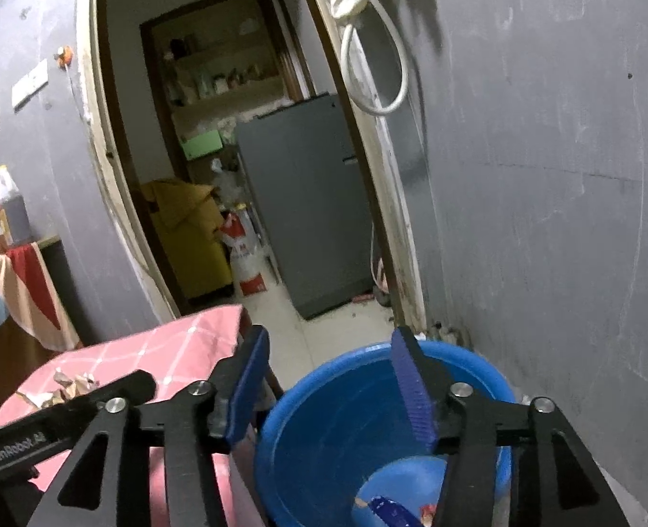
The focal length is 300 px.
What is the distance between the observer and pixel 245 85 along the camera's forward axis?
167.3cm

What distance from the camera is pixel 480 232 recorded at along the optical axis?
24.84 inches

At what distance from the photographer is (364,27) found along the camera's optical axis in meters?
0.59

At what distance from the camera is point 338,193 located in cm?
112.2

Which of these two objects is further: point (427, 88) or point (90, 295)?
point (90, 295)

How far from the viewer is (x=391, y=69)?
0.65 m

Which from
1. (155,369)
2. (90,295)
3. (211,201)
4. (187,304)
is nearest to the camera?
(155,369)

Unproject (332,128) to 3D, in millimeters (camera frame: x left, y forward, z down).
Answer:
(-34, 1052, -518)

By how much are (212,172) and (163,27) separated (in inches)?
50.47

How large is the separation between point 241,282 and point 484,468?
171.0 cm

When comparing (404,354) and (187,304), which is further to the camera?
(187,304)

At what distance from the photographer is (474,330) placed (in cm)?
79.6

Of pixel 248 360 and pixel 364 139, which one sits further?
pixel 364 139

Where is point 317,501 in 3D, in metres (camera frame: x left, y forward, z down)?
(0.009, 0.292, 0.311)

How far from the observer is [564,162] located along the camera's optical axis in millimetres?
327

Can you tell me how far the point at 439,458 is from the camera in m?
0.40

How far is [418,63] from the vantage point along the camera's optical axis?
57.1 centimetres

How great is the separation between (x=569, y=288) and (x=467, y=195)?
329 millimetres

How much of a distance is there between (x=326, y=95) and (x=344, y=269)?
2.322ft

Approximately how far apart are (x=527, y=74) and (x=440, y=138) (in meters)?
0.33

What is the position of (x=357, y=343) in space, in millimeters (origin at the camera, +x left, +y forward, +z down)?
(-122, 1054, 295)

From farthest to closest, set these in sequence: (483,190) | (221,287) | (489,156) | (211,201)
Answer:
(221,287) > (211,201) > (483,190) > (489,156)

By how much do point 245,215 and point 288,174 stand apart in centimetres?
68.3
